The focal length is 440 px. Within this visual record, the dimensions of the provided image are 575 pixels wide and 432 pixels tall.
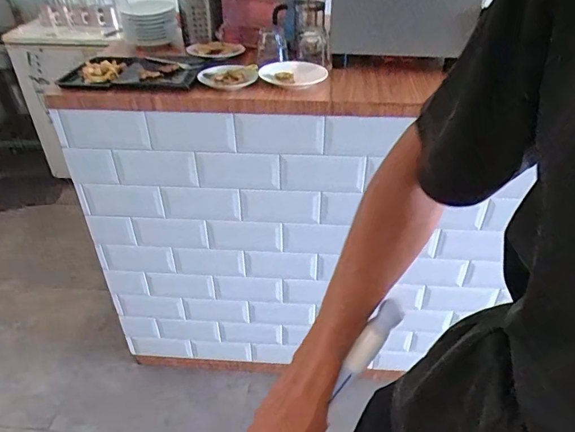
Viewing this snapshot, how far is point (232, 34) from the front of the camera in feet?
4.15

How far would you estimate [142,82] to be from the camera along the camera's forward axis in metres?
1.00

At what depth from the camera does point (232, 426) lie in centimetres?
138.2

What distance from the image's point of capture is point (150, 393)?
4.779ft

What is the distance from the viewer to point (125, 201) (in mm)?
1151

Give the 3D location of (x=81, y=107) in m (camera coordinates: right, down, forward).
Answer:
(-0.464, -0.245, 1.003)

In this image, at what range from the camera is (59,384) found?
4.919 ft

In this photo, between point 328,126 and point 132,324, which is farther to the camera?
point 132,324

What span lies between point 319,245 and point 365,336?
2.450 feet

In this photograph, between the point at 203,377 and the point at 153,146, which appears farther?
the point at 203,377

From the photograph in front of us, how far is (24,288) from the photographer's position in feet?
5.96

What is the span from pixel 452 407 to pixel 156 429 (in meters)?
1.21

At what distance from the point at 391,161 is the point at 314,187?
62.5cm

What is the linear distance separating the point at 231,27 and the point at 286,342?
0.96 m

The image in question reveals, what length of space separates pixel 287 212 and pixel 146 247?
425 millimetres

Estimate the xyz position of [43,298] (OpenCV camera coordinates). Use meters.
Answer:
(-0.982, 0.331, 1.792)

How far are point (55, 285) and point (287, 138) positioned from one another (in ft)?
4.46

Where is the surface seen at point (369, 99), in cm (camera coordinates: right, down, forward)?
(17.0, -24.2, 92.9)

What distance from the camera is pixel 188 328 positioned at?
55.86 inches

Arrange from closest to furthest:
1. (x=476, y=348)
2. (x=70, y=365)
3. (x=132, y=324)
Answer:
(x=476, y=348), (x=132, y=324), (x=70, y=365)

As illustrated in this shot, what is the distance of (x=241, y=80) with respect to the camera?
3.275 ft

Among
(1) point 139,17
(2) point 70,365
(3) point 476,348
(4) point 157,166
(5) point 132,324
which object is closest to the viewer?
(3) point 476,348

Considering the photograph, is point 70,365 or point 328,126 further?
point 70,365
